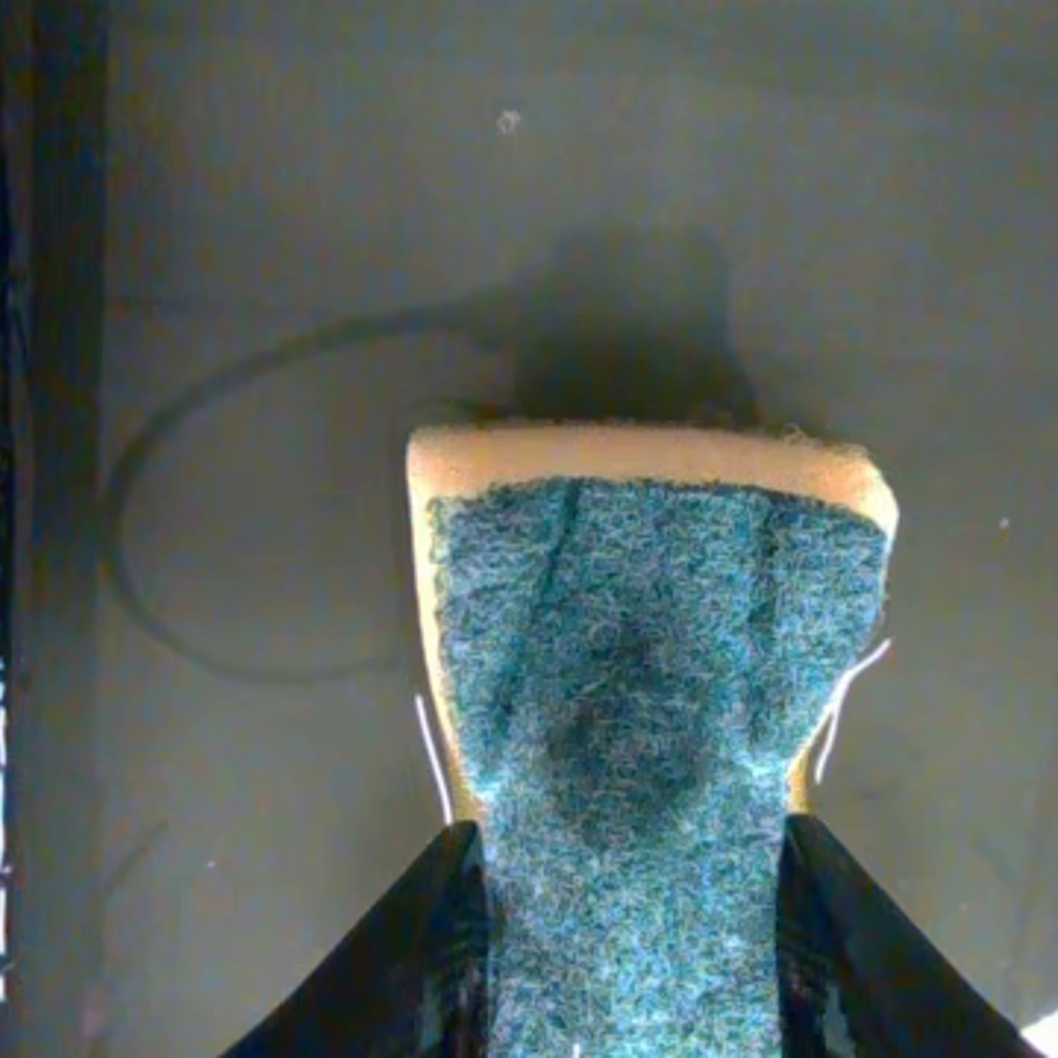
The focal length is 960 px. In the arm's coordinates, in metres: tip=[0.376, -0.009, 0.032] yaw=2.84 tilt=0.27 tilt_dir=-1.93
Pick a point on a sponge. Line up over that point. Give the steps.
Sponge: at (653, 556)
Where the gripper would land: (631, 823)
Gap right in the image ~ 0.002 m
Gap up in the image ~ 0.029 m
Image right, in the arm's axes = (cos(yaw), sin(yaw)) = (cos(2.84), sin(2.84)) = (-0.955, 0.297)
Image up, in the arm's axes = (-sin(yaw), cos(yaw)) = (-0.297, -0.955)
Move = gap right * image right + gap up * image up = 0.002 * (-0.955, 0.297) + 0.029 * (-0.297, -0.955) = (-0.011, -0.027) m
Goal = tip + move = (0.376, -0.009) + (-0.011, -0.027) = (0.365, -0.036) m
Length of the move = sqrt((-0.011)**2 + (-0.027)**2) = 0.029 m
Already lined up (within 0.02 m)? 0.029 >= 0.02, so no
